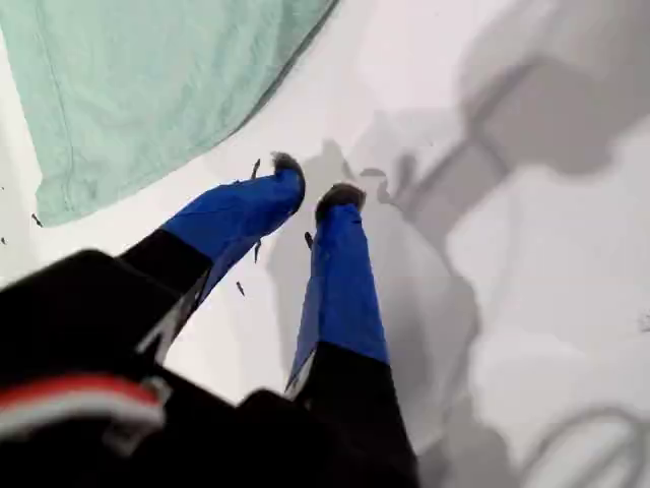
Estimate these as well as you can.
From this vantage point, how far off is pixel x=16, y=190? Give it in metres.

Roughly 0.279 m

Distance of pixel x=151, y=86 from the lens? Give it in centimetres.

Roughly 21.5 cm

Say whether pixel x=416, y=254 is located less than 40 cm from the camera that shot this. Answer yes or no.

Yes

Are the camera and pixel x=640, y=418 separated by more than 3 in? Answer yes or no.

Yes

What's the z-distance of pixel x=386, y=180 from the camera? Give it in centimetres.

Roughly 16.8 cm

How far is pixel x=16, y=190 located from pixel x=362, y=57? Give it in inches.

Roughly 8.6 in

